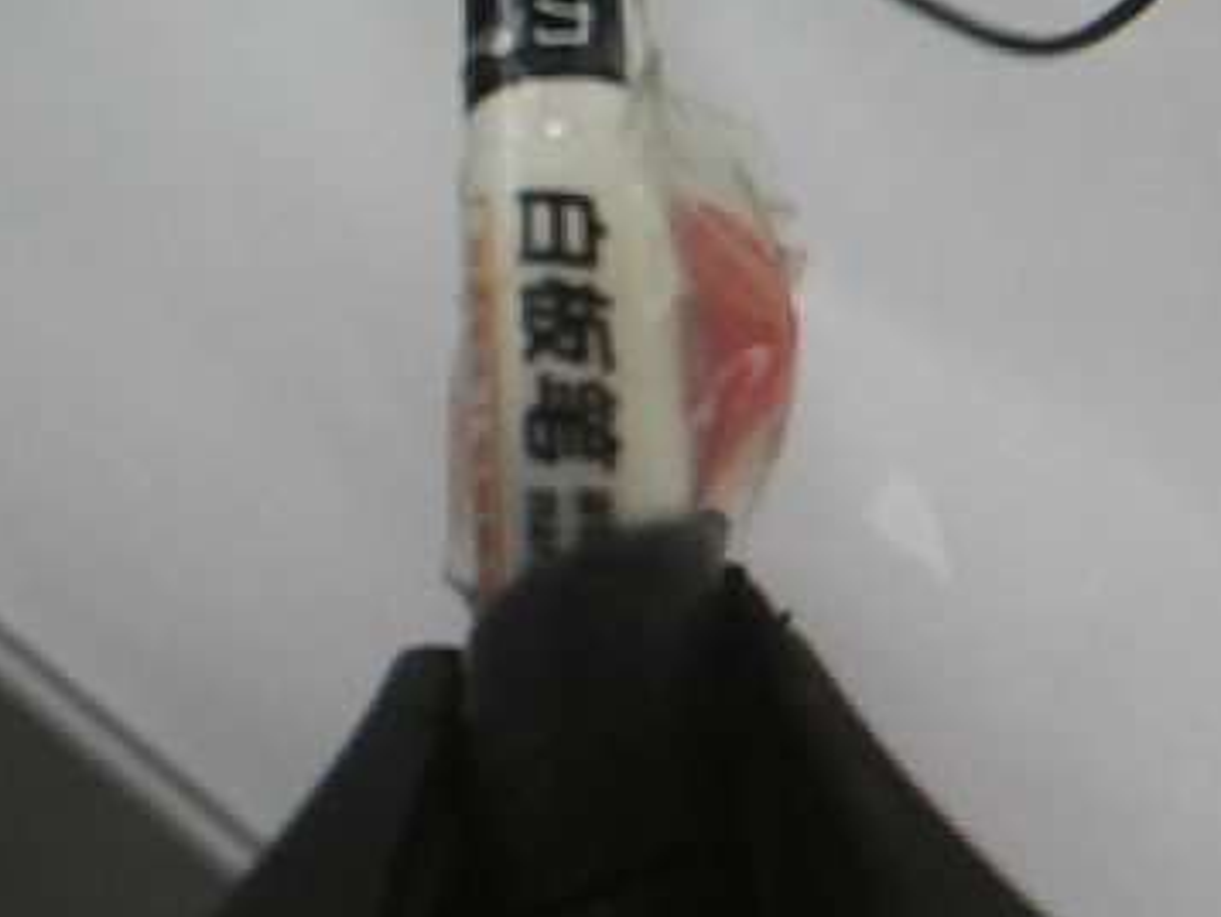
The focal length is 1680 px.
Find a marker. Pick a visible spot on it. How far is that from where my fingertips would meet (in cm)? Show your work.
Where the fingertips would meet: at (621, 772), depth ≈ 11.7 cm
Marker: at (569, 408), depth ≈ 11.8 cm
Ahead = object depth − fingertip depth = 11.8 − 11.7 = 0.1 cm
Right of the fingertips ≈ -0.4 cm
Down from the fingertips ≈ -2.5 cm
Straight-line distance = √(ahead² + right² + down²) = √(0.1² + (-0.4)² + (-2.5)²) = 2.5 cm
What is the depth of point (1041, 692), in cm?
25.2
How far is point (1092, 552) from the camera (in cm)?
23.8
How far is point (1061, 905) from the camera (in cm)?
26.8
